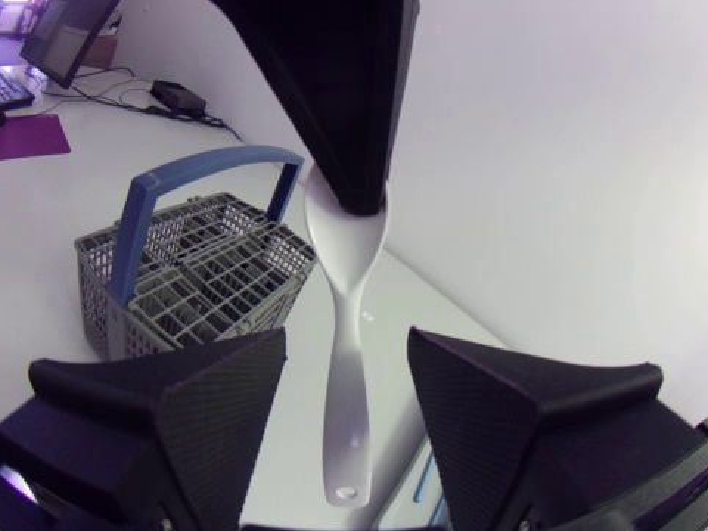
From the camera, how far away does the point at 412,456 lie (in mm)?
347

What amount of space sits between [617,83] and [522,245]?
0.420 metres

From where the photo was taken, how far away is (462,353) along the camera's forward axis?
3.10 inches

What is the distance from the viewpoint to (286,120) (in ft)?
2.826

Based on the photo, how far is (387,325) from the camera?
54.6 centimetres

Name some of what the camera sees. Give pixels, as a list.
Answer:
- silver metal spoon [342,251]

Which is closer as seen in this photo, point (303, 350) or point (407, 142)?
point (303, 350)

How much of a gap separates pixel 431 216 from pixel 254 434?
68.5cm

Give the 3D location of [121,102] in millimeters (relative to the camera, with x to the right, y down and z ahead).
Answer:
(-720, -494, 763)

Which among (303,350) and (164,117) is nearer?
(303,350)

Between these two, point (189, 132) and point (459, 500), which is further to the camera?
point (189, 132)

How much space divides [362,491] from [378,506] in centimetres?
22.0

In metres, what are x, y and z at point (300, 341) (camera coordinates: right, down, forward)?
(-0.069, 0.098, 0.421)

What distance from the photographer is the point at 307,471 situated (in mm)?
278

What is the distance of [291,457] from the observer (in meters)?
0.282

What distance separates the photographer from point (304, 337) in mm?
433

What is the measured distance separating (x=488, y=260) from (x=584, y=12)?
61.6 centimetres

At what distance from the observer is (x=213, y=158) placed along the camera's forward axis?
204 mm
